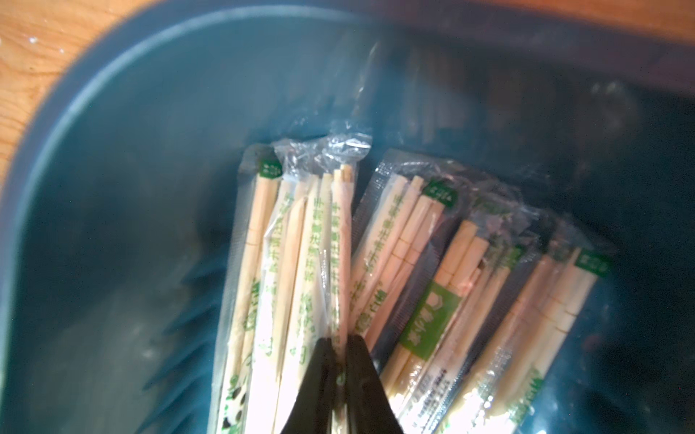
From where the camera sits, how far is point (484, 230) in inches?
3.41

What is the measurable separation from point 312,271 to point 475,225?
2.40 inches

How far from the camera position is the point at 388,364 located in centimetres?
9.3

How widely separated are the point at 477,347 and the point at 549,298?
2.9cm

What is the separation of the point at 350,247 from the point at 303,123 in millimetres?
45

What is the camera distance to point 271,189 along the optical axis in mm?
88

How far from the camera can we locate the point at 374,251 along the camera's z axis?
9.0 centimetres

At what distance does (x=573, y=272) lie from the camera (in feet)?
0.260

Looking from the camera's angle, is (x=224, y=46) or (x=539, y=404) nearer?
(x=224, y=46)

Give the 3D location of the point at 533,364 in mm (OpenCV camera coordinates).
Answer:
(66, 49, 83)

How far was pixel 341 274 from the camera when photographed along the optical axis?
8.9 centimetres

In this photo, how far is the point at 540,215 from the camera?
85 mm

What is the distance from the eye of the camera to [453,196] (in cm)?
8.7

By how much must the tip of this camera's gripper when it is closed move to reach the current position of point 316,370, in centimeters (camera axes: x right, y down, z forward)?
(-0.8, -0.5, -2.0)

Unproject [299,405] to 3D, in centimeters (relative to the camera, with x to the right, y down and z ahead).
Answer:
(-1.1, 4.7, 6.3)

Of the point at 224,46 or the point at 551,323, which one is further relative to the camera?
the point at 551,323

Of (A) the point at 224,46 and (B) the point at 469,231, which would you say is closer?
(A) the point at 224,46

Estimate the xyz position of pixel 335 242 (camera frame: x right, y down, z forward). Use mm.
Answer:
(-2, 10, 89)

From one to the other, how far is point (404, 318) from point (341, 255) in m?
0.033

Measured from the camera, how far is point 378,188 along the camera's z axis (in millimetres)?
91

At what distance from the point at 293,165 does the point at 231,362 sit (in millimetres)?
73

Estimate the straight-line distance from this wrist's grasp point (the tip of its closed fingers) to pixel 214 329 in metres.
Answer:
0.051

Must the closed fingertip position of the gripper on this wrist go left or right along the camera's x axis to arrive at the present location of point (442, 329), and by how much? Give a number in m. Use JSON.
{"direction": "right", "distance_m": 0.037}
